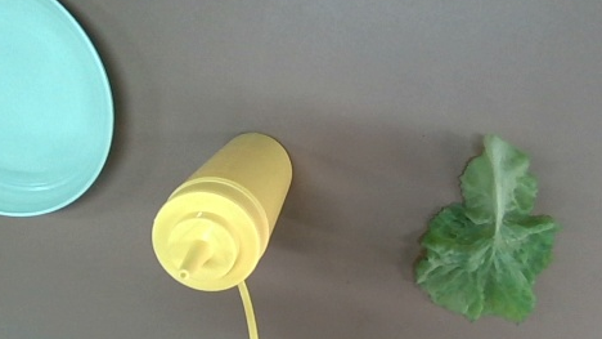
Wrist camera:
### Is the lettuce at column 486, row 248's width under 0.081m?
no

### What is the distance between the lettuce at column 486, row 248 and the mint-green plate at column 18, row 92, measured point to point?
about 0.414m

